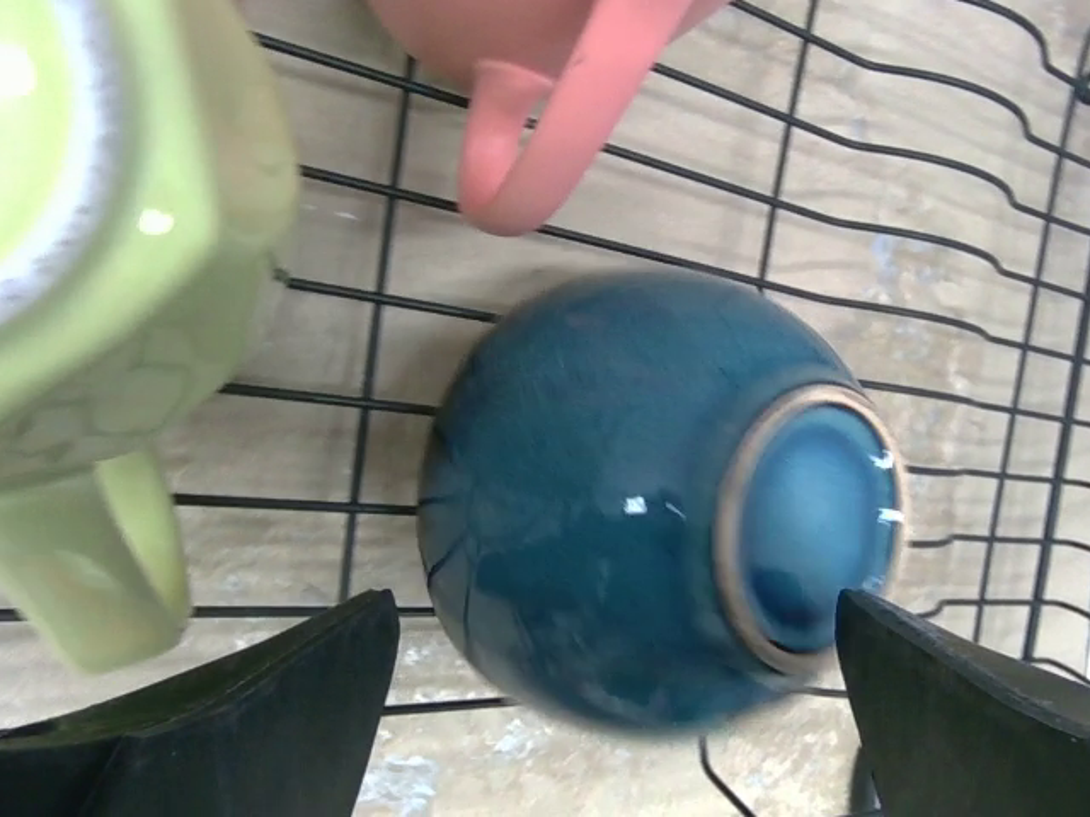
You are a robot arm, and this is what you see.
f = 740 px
Question: For the yellow-green mug at (43, 256) to be deleted by the crop, which half of the frame should be trimmed off, left or right?
[A] left [B] right
Answer: A

Question: Which side edge, left or right, would the yellow-green mug at (43, 256) leave the frame through if it took the shortest horizontal path out?
[A] left [B] right
Answer: A

